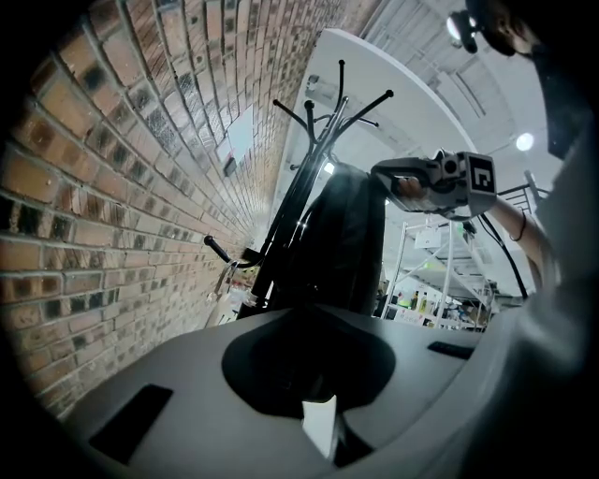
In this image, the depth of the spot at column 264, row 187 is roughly 174 cm.
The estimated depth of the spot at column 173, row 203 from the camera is 40 cm.
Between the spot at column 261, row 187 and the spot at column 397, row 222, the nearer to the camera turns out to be the spot at column 261, row 187.
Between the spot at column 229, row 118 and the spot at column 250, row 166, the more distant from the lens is the spot at column 250, row 166.
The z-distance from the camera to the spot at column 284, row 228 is 27 cm.
